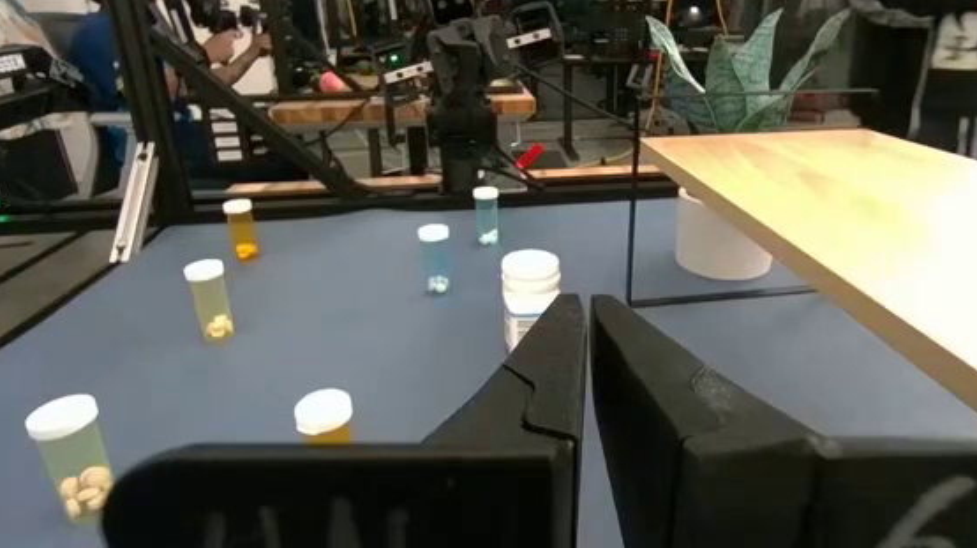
Query: Two claims: the white cap at 66,414 is to the left of the white bottle at 533,274, or the white cap at 66,414 is to the right of the white bottle at 533,274, from the camera's view. Which direction appears in the false claim: left or right?
Result: Right
Query: If a left-to-right scan line sweeps across the photo, does it pass the gripper after or before the white cap at 66,414?
Result: After
